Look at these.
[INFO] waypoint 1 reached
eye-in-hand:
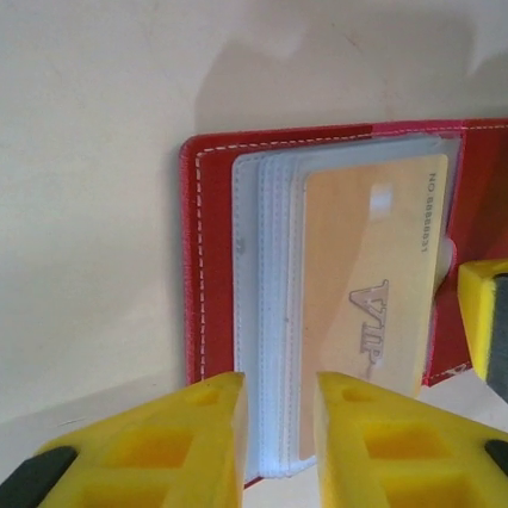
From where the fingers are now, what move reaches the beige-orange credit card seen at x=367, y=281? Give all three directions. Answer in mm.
24 millimetres to the right / 1 millimetre up / 39 millimetres forward
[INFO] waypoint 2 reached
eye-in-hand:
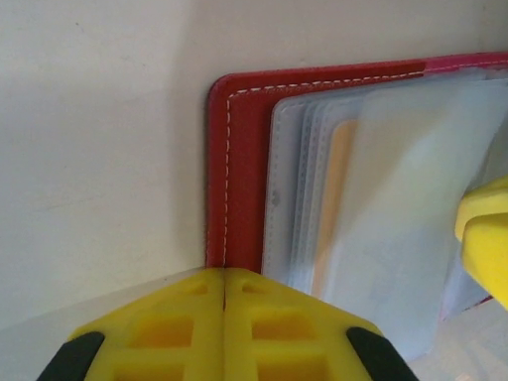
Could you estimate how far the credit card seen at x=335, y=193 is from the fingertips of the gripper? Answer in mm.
34 millimetres
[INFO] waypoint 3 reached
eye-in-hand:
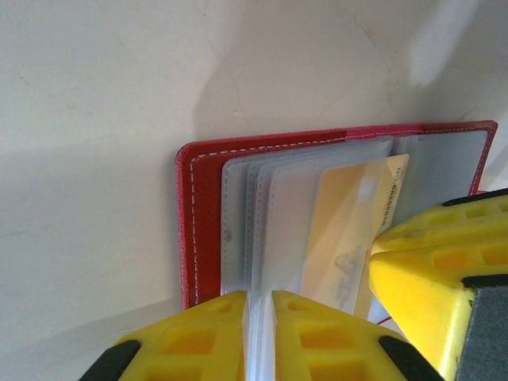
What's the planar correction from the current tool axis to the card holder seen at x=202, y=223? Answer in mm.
15 millimetres to the left / 27 millimetres up
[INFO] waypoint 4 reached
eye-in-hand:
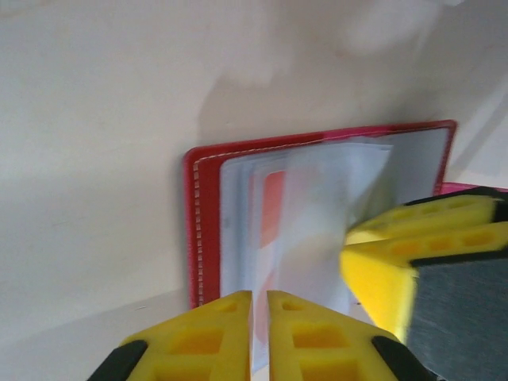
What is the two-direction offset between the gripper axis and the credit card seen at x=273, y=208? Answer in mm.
5 millimetres to the right / 17 millimetres up
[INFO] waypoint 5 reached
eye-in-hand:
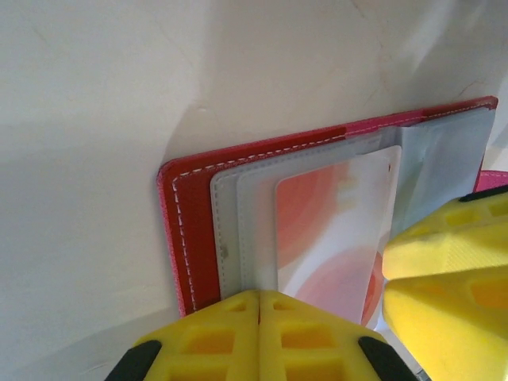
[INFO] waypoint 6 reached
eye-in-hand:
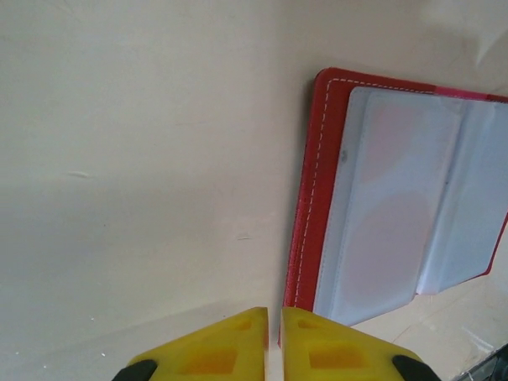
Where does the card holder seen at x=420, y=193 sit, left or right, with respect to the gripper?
Right
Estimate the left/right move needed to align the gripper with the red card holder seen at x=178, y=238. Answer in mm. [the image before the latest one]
20 millimetres to the left
